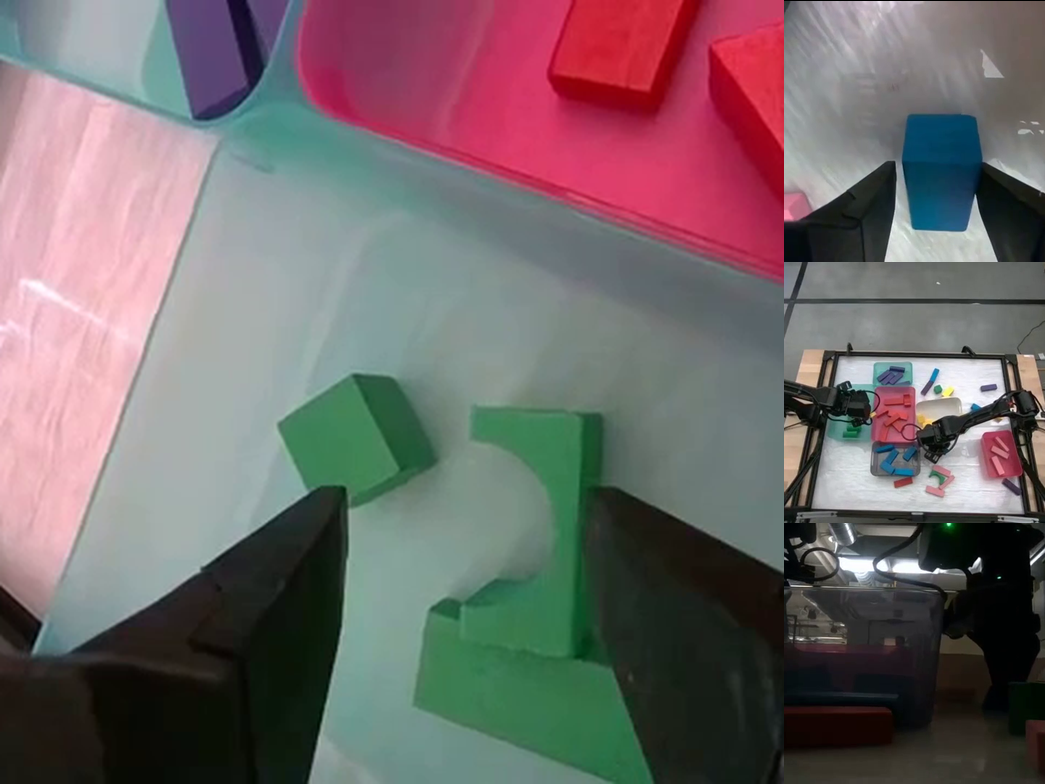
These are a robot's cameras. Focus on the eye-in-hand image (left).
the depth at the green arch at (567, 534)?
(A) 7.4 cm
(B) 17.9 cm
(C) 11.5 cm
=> B
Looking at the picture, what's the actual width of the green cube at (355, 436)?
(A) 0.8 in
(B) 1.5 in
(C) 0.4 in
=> B
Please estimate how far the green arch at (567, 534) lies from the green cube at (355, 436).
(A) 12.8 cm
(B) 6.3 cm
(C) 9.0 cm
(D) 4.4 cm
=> B
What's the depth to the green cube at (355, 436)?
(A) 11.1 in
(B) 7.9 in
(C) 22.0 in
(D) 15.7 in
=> B
